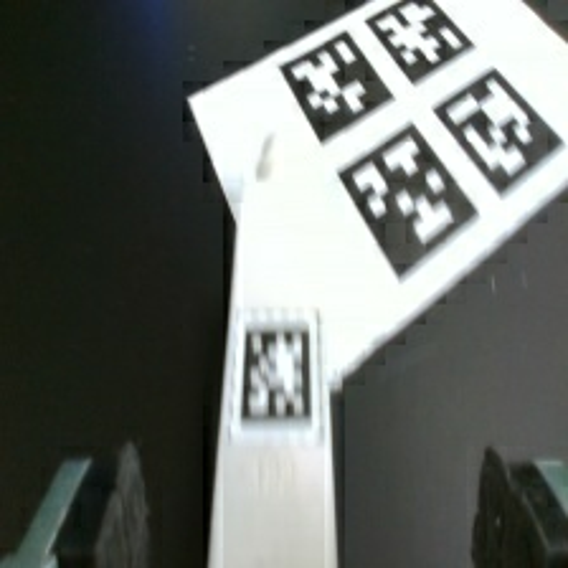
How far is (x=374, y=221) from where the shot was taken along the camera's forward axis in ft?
0.604

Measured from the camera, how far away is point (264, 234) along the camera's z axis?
0.454ft

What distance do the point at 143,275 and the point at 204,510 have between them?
70mm

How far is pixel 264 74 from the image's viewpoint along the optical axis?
23.3cm

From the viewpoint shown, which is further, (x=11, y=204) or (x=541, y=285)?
(x=11, y=204)

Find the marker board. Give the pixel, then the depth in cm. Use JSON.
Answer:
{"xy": [394, 128], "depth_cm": 21.2}

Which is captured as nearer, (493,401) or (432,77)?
(493,401)

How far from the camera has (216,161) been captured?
204 mm

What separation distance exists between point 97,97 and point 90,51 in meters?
0.032

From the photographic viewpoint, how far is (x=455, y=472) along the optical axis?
0.136m

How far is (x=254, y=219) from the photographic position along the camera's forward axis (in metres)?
0.142

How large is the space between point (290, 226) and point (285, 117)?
0.282 ft

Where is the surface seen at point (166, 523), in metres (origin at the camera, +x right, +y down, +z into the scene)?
(-0.040, 0.045, 0.130)

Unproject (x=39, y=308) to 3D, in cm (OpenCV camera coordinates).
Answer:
(-10.4, 0.7, 16.7)

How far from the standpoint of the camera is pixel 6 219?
0.189m

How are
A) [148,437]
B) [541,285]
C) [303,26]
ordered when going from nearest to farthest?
[148,437], [541,285], [303,26]

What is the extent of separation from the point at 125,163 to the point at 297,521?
5.94 inches

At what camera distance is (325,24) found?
255 millimetres
